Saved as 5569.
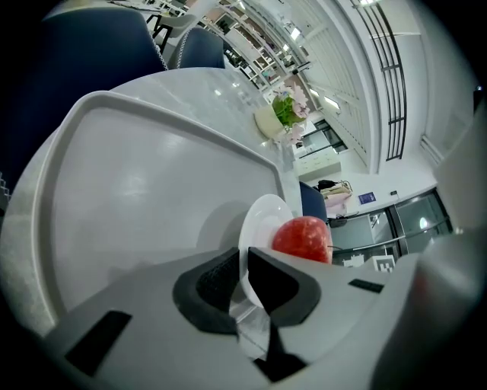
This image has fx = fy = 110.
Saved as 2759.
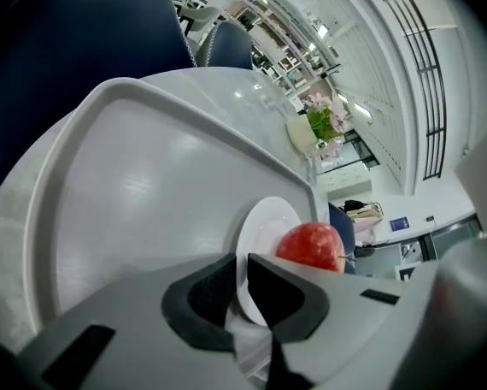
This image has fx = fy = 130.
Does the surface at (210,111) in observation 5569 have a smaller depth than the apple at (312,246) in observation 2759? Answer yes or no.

No.

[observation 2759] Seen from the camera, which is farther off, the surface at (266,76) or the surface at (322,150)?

surface at (266,76)

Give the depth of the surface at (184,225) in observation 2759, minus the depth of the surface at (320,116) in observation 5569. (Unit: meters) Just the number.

-4.93

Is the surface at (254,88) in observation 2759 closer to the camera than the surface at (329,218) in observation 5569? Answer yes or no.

Yes.

